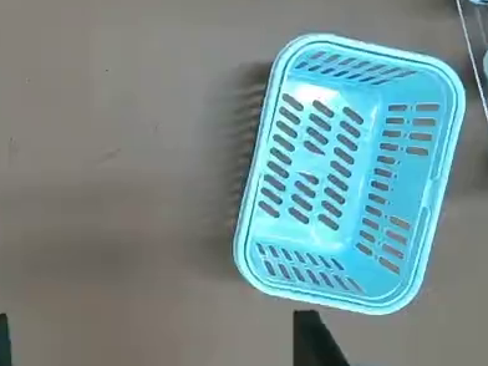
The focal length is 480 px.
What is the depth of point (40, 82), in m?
0.627
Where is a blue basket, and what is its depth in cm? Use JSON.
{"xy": [347, 172], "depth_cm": 63.9}
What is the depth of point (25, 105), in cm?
62.9
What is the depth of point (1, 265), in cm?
64.4
